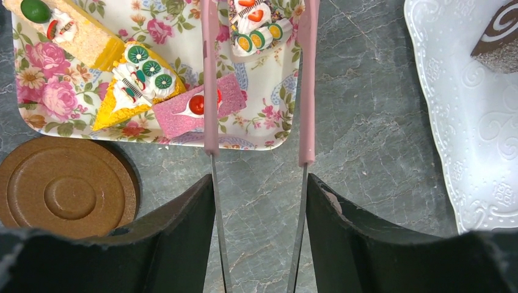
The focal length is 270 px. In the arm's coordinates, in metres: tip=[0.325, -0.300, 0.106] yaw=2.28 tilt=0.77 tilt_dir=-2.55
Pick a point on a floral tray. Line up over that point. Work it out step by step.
Floral tray: pixel (256, 131)
Where the gripper would land: (249, 155)
Error right in the image ~ 0.006 m
Error up in the image ~ 0.022 m
Image right, in the arm's axes = (cos(yaw), sin(yaw)) = (cos(2.28), sin(2.28)) = (-0.651, 0.759)
Image up, in the arm's axes = (-sin(yaw), cos(yaw)) = (-0.759, -0.651)
Move = error right * image right + error up * image up = 0.006 * (-0.651, 0.759) + 0.022 * (-0.759, -0.651) = (-0.021, -0.010) m
New position = tip + move = (0.325, -0.300) + (-0.021, -0.010) = (0.304, -0.310) m
Distance to move = sqrt((-0.021)**2 + (-0.010)**2) = 0.023 m
Lined up before the move (within 0.02 m)? 0.023 >= 0.02, so no
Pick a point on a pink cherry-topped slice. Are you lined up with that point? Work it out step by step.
Pink cherry-topped slice: pixel (183, 113)
Where the gripper would land: (249, 155)
Error right in the image ~ -0.049 m
Error up in the image ~ 0.038 m
Image right, in the arm's axes = (cos(yaw), sin(yaw)) = (cos(2.28), sin(2.28)) = (-0.651, 0.759)
Image up, in the arm's axes = (-sin(yaw), cos(yaw)) = (-0.759, -0.651)
Move = error right * image right + error up * image up = -0.049 * (-0.651, 0.759) + 0.038 * (-0.759, -0.651) = (0.003, -0.062) m
New position = tip + move = (0.325, -0.300) + (0.003, -0.062) = (0.328, -0.362) m
Distance to move = sqrt(0.003**2 + (-0.062)**2) = 0.062 m
Lined up (within 0.02 m)? 0.062 >= 0.02, so no
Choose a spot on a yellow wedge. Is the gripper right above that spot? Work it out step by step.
Yellow wedge: pixel (138, 79)
Where the gripper would land: (249, 155)
Error right in the image ~ -0.076 m
Error up in the image ~ 0.062 m
Image right, in the arm's axes = (cos(yaw), sin(yaw)) = (cos(2.28), sin(2.28)) = (-0.651, 0.759)
Image up, in the arm's axes = (-sin(yaw), cos(yaw)) = (-0.759, -0.651)
Move = error right * image right + error up * image up = -0.076 * (-0.651, 0.759) + 0.062 * (-0.759, -0.651) = (0.002, -0.098) m
New position = tip + move = (0.325, -0.300) + (0.002, -0.098) = (0.327, -0.398) m
Distance to move = sqrt(0.002**2 + (-0.098)**2) = 0.098 m
Lined up (within 0.02 m)? 0.098 >= 0.02, so no
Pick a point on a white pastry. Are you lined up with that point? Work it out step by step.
White pastry: pixel (256, 25)
Where the gripper would land: (249, 155)
Error right in the image ~ 0.004 m
Error up in the image ~ 0.100 m
Image right, in the arm's axes = (cos(yaw), sin(yaw)) = (cos(2.28), sin(2.28)) = (-0.651, 0.759)
Image up, in the arm's axes = (-sin(yaw), cos(yaw)) = (-0.759, -0.651)
Move = error right * image right + error up * image up = 0.004 * (-0.651, 0.759) + 0.100 * (-0.759, -0.651) = (-0.079, -0.062) m
New position = tip + move = (0.325, -0.300) + (-0.079, -0.062) = (0.246, -0.362) m
Distance to move = sqrt((-0.079)**2 + (-0.062)**2) = 0.100 m
Lined up (within 0.02 m)? 0.100 >= 0.02, so no
